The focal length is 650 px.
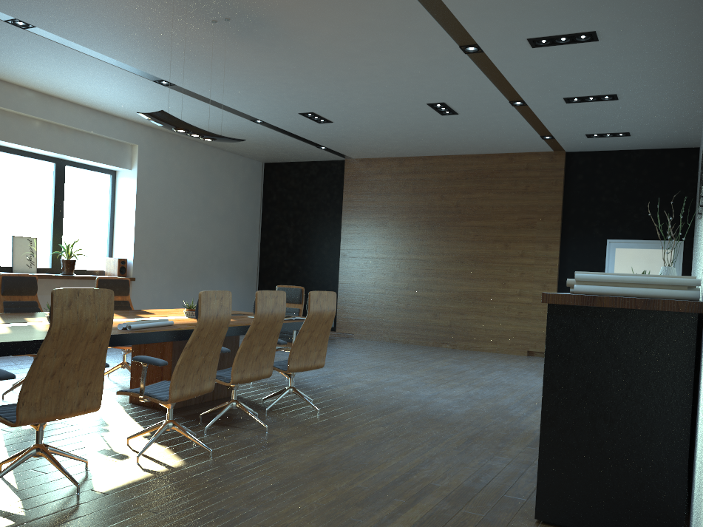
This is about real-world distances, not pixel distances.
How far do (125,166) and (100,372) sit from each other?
830 centimetres

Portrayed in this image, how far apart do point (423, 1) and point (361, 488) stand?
4204 millimetres

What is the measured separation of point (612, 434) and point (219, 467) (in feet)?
7.80

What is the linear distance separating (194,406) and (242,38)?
3842 millimetres

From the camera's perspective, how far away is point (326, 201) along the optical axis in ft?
46.0

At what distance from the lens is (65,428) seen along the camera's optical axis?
4.94 metres

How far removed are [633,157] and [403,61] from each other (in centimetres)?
573

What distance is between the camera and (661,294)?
329cm

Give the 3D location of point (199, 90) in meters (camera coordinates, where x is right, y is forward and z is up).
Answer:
(-2.08, 9.15, 2.37)

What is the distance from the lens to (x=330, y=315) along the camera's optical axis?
599 centimetres

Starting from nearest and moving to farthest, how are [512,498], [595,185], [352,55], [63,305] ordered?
[63,305] → [512,498] → [352,55] → [595,185]

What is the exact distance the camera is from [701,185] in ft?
14.8

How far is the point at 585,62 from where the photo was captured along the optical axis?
715cm

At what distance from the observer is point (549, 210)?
11.8 metres

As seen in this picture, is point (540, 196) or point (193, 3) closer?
point (193, 3)

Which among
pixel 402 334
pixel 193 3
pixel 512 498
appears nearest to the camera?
pixel 512 498

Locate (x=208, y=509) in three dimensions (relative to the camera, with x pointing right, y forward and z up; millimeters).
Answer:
(-750, 3392, -1293)

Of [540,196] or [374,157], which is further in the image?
[374,157]

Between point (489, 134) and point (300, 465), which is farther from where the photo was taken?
point (489, 134)

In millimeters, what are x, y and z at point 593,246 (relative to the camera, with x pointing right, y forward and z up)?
(4269, 11503, 297)

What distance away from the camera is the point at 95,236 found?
11.4m

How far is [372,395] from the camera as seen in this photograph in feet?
23.1

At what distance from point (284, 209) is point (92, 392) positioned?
35.6 ft
